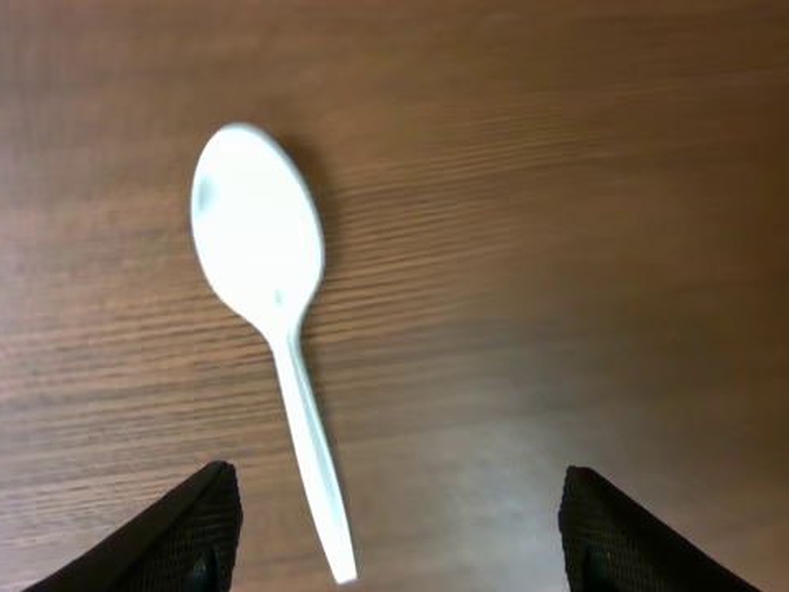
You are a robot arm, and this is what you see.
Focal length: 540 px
(1) The white spoon at <257, 224>, left of the hand or right of it?
Solution: left
(2) Which side would I find the narrow handle at <299, 405> on relative to my fingers, left or right?
Solution: left
(3) Depth to the white spoon at <257, 224>, please. Answer in cm. No need to be exact.
Solution: 17
